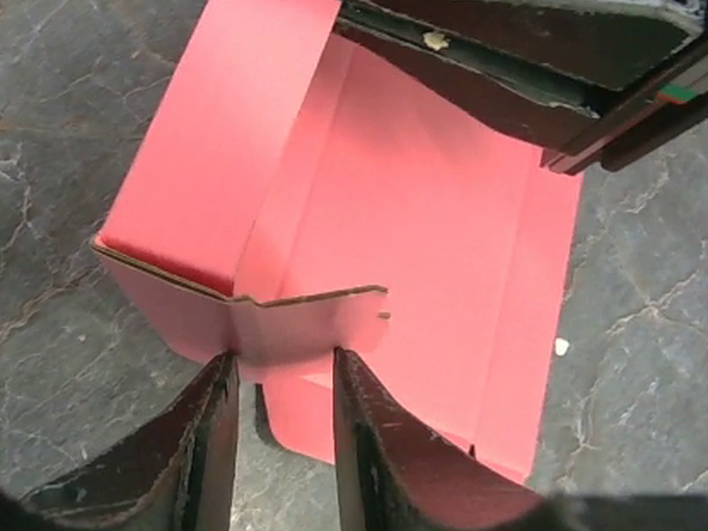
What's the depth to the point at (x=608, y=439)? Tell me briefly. In camera coordinates, the point at (x=608, y=439) has a depth of 10.1 inches.
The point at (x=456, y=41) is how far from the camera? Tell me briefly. The range from the camera to the point at (x=456, y=41) is 5.3 inches.
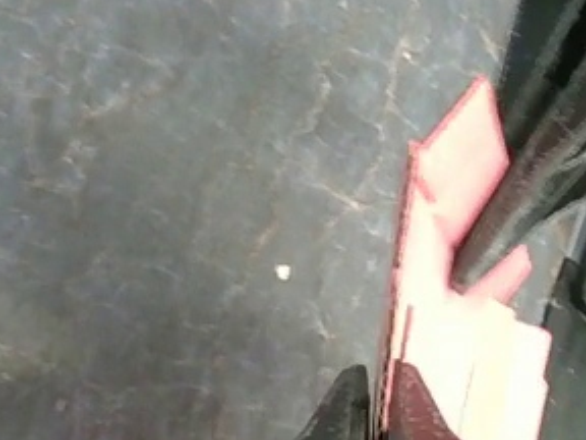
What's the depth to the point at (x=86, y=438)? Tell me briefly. In camera coordinates, the point at (x=86, y=438) has a depth of 11.6 inches.
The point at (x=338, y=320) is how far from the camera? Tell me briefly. The range from the camera to the point at (x=338, y=320) is 14.6 inches.
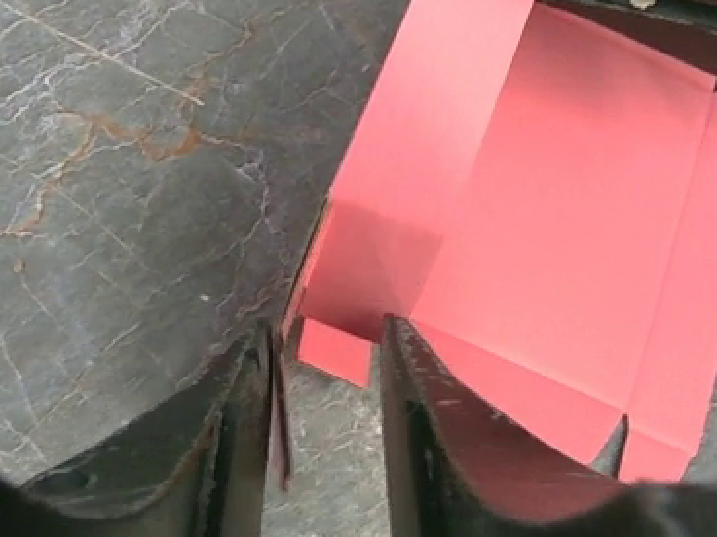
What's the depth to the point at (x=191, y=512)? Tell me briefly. In camera coordinates, the point at (x=191, y=512) has a depth of 2.8 inches.
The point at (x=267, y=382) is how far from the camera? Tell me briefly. The range from the camera to the point at (x=267, y=382) is 5.2 inches.
